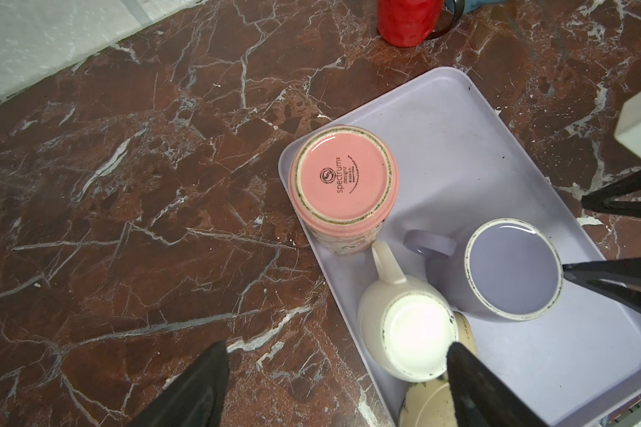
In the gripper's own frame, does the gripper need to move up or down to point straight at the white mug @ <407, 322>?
For pointing at the white mug @ <407, 322>, the required vertical shift in the gripper frame is down.

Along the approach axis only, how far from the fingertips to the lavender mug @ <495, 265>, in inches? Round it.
It's 4 inches.

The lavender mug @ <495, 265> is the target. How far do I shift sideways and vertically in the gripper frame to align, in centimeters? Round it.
The gripper should go 13 centimeters right and 4 centimeters down.

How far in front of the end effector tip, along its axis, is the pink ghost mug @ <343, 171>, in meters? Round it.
Roughly 0.13 meters.

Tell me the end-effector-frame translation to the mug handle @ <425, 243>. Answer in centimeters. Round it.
The hand-frame displacement from the fingertips to the mug handle @ <425, 243> is 8 centimeters right, 4 centimeters down and 14 centimeters forward.

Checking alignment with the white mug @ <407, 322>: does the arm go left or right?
The answer is right.

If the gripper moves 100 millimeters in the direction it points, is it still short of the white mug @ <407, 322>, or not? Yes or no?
no

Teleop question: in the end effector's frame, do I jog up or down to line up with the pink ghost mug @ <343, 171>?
It's up in the gripper's frame.

